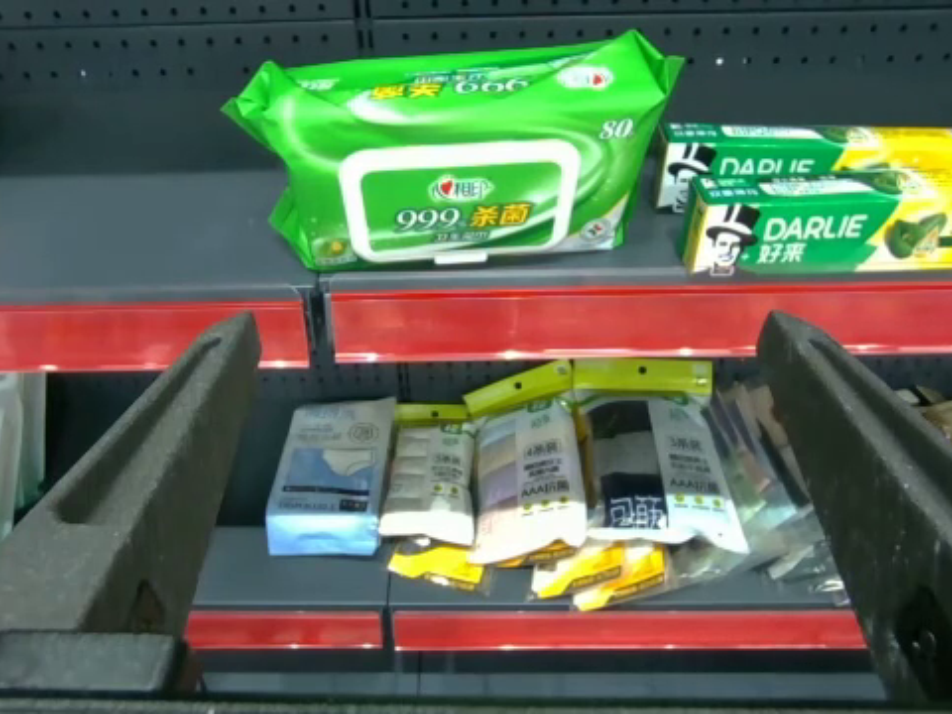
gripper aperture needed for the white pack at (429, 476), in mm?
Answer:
90 mm
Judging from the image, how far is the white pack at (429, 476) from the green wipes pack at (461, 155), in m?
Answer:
0.479 m
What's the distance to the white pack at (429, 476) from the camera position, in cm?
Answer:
71.5 cm
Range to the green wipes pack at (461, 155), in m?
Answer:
0.293 m
